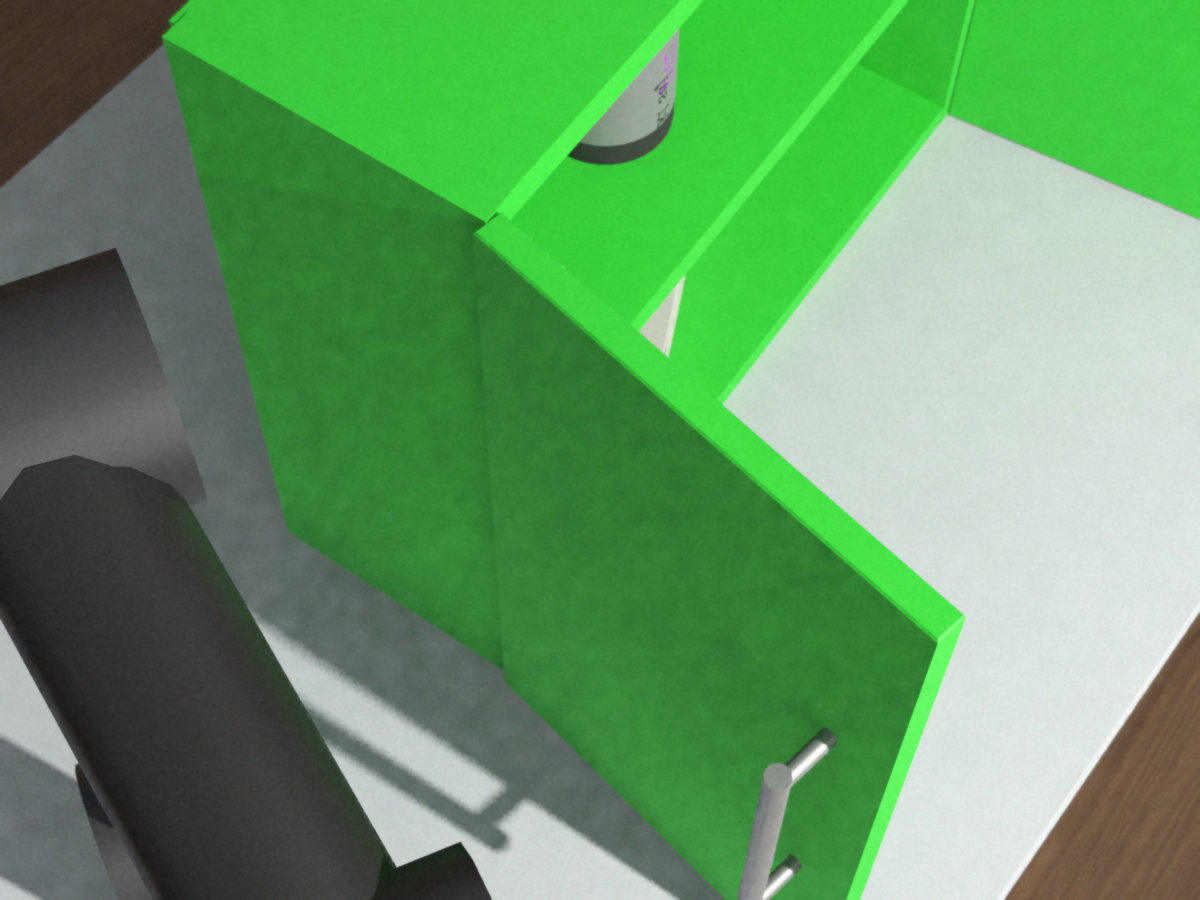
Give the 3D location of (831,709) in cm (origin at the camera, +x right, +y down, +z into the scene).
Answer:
(8.6, 9.7, 77.9)

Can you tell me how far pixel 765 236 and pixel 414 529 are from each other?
1.055 ft

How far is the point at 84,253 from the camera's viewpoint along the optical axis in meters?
1.239

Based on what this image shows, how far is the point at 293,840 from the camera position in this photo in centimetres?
50.1

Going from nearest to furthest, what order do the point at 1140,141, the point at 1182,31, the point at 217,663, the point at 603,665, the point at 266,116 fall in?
the point at 217,663 → the point at 266,116 → the point at 603,665 → the point at 1182,31 → the point at 1140,141

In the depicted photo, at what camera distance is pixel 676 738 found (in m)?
0.941

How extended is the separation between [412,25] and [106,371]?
0.318 meters

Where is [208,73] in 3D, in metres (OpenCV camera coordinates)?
(-0.150, -0.144, 0.798)

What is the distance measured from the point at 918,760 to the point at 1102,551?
0.165 m

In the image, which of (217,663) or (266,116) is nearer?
(217,663)

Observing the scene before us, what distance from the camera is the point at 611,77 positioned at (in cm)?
79.1

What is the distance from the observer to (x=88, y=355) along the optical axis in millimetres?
524

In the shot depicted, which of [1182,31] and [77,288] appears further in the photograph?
[1182,31]

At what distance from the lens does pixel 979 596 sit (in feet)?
3.714

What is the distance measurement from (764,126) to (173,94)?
446mm

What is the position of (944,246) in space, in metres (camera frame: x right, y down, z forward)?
(0.206, -0.122, 1.249)

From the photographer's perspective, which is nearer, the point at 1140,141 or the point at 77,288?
the point at 77,288

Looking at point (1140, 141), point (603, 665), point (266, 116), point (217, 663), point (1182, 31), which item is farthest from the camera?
point (1140, 141)

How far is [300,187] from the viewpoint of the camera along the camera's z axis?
0.824 metres

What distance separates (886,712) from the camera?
742 mm

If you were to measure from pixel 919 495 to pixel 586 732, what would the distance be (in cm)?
24.8

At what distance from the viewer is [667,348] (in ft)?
3.825

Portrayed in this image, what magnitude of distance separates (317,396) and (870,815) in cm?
33.2
